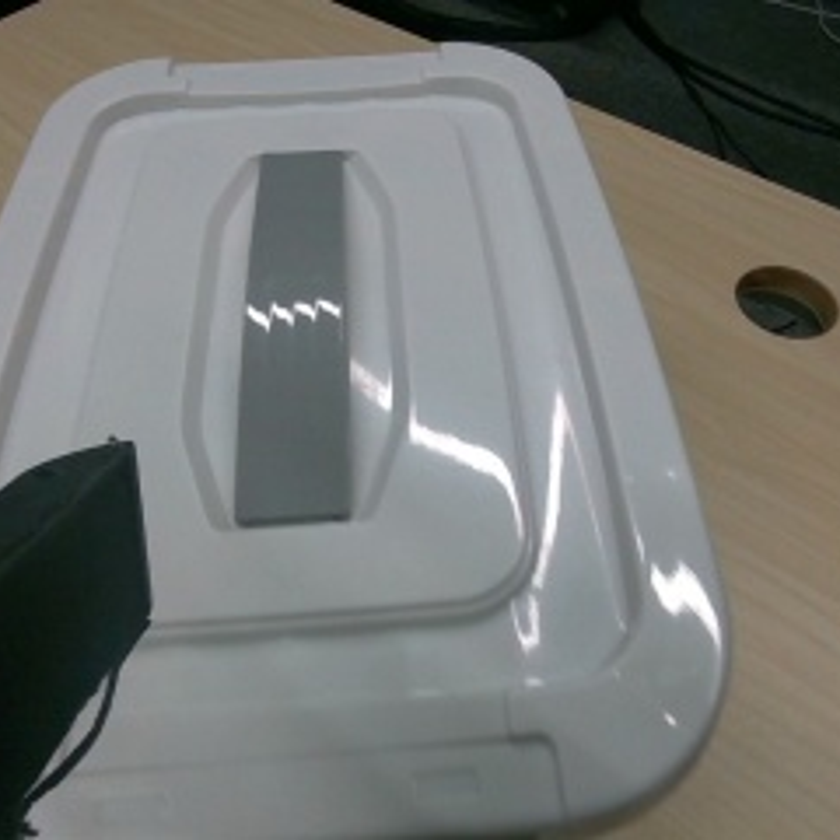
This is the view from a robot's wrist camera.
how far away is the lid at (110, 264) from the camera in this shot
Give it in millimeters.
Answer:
214 millimeters.
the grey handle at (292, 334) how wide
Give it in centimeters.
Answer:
2.7 centimeters.
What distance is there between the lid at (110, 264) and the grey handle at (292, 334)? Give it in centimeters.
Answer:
6.2 centimeters.
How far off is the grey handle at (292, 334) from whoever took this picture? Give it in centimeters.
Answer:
19.5 centimeters.
